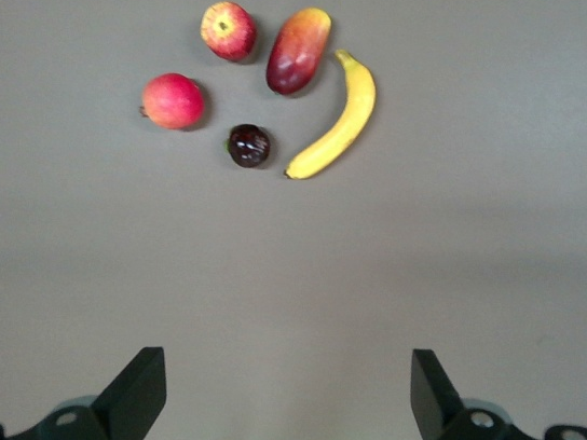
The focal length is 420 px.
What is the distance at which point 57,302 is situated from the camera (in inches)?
27.73

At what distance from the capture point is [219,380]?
0.693 m

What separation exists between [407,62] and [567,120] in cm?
23.7

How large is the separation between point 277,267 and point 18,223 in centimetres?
42.3

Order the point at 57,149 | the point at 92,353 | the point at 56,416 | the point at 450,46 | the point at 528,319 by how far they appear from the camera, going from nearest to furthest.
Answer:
the point at 56,416, the point at 450,46, the point at 528,319, the point at 57,149, the point at 92,353

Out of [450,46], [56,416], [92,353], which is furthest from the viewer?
[92,353]

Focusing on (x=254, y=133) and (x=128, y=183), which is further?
(x=128, y=183)

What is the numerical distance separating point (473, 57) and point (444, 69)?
42 millimetres

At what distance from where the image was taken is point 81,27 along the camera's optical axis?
620mm

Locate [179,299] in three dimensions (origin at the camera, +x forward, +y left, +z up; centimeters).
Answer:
(67.7, 18.0, -12.6)

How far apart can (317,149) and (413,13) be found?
0.755 feet

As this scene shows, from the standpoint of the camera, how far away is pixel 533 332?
24.15 inches

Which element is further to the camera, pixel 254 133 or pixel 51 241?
pixel 51 241

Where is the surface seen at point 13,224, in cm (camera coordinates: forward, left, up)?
(68.8, 44.8, -0.8)

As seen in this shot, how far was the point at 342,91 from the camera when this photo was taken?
0.591m

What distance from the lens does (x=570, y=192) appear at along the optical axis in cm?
57.3

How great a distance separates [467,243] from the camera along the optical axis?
1.981 feet

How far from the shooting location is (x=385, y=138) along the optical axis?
1.949 ft

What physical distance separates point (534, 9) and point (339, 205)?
0.376 metres

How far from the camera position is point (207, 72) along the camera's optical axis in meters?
0.611

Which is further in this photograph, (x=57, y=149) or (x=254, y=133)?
(x=57, y=149)

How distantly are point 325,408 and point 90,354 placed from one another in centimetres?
40.0

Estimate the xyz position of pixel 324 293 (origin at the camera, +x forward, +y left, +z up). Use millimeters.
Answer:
(644, -48, -113)
